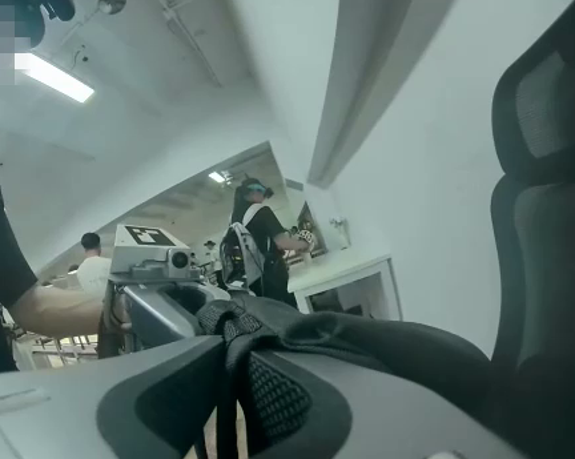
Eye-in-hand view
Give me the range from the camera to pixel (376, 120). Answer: 30.6 inches.
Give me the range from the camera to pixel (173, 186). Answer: 92.1 inches.
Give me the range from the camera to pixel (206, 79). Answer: 84.7 inches.
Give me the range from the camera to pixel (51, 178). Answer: 80.9 inches.
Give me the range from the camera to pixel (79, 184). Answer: 89.8 inches.
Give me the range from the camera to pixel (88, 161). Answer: 89.1 inches.
